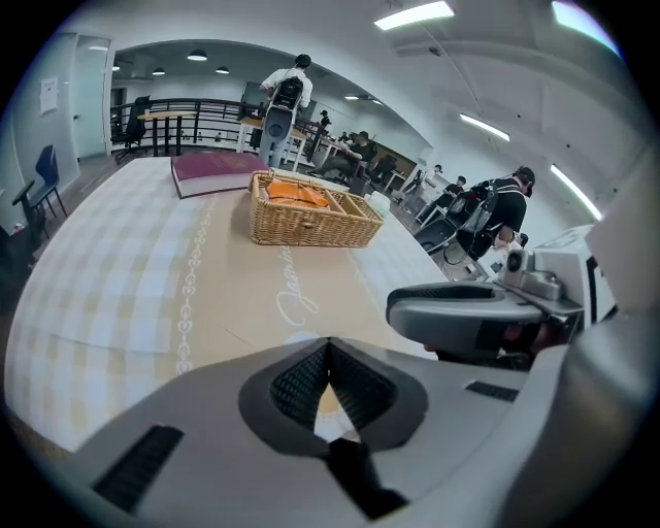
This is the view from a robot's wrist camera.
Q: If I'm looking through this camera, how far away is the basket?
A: 28.2 cm.
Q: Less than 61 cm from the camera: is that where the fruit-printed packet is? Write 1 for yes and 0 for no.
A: Fruit-printed packet not visible.
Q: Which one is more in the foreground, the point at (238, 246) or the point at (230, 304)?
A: The point at (230, 304).
